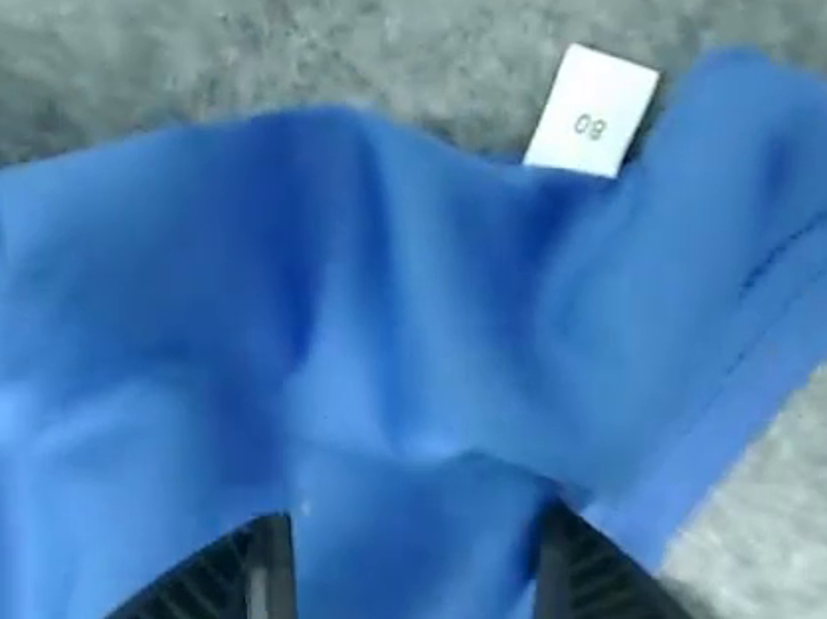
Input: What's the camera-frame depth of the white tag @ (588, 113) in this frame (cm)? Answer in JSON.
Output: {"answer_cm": 12.7}
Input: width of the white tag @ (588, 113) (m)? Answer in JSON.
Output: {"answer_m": 0.014}
